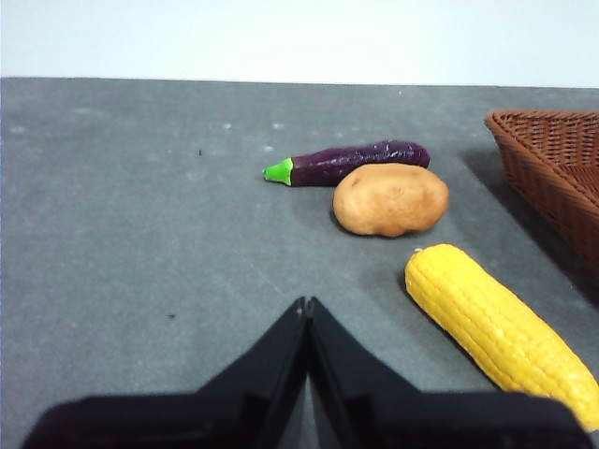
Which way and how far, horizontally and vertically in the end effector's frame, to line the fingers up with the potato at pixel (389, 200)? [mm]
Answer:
right: 65 millimetres / down: 26 millimetres
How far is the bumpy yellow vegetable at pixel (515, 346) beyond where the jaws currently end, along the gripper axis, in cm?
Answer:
7.6 centimetres
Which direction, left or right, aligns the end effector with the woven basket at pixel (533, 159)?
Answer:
right
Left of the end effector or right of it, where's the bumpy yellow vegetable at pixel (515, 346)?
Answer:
right
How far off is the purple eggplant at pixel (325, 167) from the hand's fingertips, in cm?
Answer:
29.4 centimetres
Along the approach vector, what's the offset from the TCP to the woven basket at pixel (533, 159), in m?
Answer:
0.244 metres
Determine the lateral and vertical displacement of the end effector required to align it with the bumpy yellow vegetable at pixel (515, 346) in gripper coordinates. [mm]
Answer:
right: 111 millimetres / down: 69 millimetres
